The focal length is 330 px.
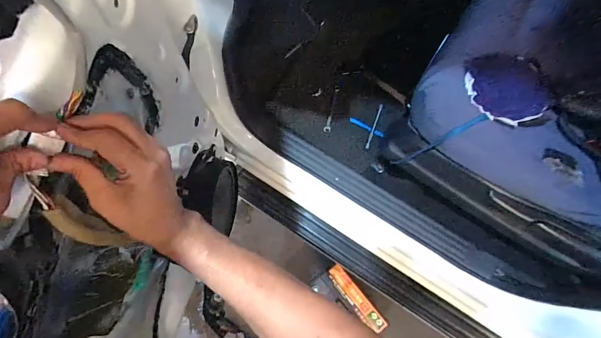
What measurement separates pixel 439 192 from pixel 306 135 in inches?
15.06

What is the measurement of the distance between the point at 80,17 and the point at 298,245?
115.4cm

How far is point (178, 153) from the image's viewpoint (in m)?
0.58

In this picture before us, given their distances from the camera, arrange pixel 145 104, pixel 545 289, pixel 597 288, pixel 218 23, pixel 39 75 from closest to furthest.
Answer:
1. pixel 39 75
2. pixel 145 104
3. pixel 218 23
4. pixel 597 288
5. pixel 545 289

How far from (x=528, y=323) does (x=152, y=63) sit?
97.6 centimetres

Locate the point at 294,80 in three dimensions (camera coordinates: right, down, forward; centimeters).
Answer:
(-1.9, -25.7, 94.8)

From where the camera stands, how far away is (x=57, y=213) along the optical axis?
0.29m

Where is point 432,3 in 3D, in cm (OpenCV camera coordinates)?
(35.8, -44.6, 88.5)

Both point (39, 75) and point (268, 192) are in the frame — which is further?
point (268, 192)

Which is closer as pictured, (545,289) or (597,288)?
(597,288)

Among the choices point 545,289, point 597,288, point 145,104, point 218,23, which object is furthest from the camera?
point 545,289

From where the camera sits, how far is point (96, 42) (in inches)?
12.92

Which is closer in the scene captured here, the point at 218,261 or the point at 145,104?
the point at 218,261

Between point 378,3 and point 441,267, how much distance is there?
2.481ft

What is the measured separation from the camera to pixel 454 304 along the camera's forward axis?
35.78 inches

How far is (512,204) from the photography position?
2.221 ft

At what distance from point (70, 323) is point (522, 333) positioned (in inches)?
38.52

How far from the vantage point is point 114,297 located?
1.421ft

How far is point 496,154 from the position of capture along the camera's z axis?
825mm

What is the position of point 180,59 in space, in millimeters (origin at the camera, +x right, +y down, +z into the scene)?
(-181, -164, 491)

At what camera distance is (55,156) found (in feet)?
0.92

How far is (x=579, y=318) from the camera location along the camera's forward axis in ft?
2.18

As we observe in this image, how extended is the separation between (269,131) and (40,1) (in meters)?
0.71
